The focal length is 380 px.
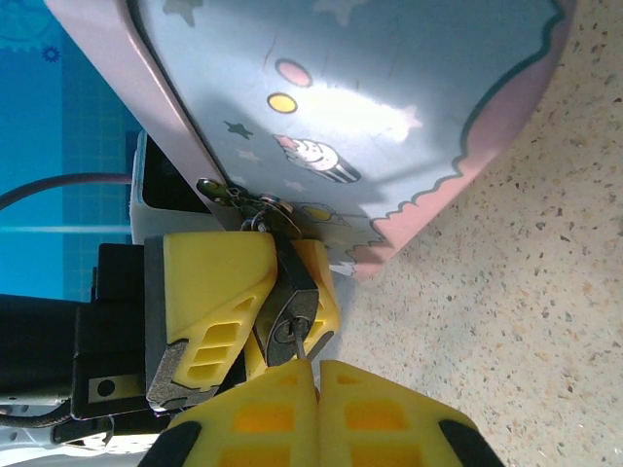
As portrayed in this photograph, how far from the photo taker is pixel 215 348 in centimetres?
11.9

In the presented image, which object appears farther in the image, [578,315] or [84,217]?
[84,217]

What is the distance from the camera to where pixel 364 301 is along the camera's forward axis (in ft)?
1.062

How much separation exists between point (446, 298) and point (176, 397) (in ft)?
0.479

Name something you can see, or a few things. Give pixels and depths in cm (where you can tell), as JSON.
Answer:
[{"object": "padlock", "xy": [293, 305], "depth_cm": 11.0}, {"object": "tin", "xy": [370, 117]}, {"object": "key", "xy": [298, 350], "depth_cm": 12.7}]

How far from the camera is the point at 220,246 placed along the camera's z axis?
0.112 m

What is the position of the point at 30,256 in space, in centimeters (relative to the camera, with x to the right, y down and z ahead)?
(-52.4, 3.5, 70.0)

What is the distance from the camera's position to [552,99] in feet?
0.473

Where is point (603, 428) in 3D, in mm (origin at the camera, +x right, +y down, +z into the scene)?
(96, 63, 124)

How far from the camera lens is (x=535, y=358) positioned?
151 mm

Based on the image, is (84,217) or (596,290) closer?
(596,290)

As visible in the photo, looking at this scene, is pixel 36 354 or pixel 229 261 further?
pixel 36 354

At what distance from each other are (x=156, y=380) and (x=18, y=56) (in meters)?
0.844

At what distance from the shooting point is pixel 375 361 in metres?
0.300

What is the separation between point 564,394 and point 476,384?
5.0cm

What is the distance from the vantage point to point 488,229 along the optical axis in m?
0.178

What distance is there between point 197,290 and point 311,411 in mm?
54

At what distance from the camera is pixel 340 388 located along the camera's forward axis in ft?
0.244
